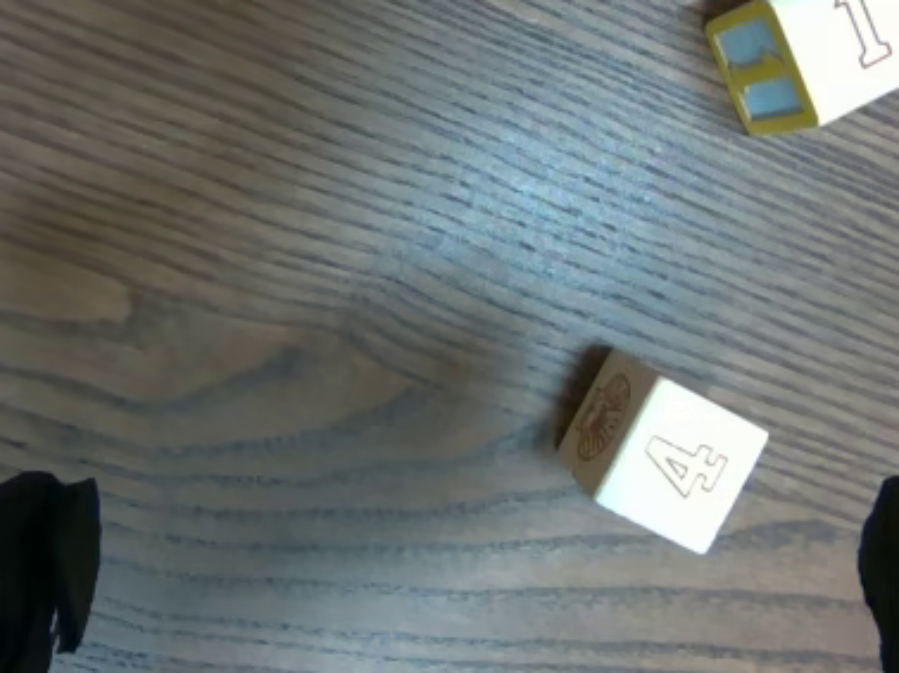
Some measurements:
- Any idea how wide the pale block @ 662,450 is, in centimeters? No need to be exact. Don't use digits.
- Four centimetres
